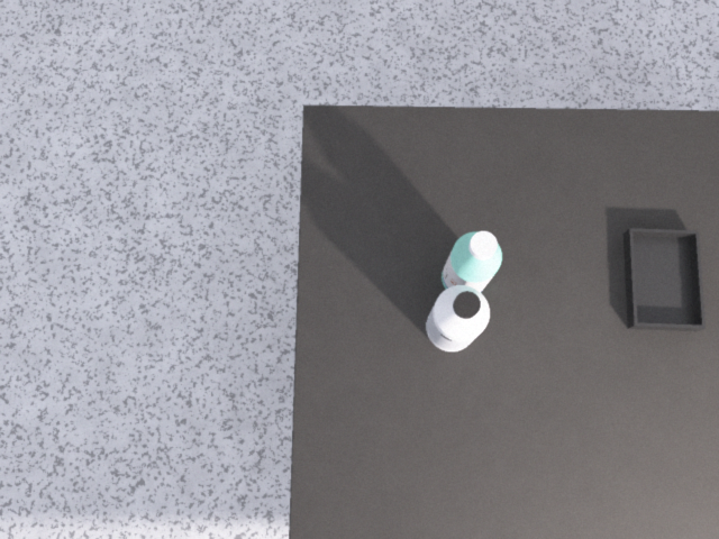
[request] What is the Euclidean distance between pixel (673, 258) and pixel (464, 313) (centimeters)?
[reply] 36
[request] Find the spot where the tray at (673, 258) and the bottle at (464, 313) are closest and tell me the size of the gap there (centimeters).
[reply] 20
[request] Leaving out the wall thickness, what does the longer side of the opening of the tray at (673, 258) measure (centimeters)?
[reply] 12
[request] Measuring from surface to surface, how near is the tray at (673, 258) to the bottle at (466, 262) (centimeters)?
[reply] 19
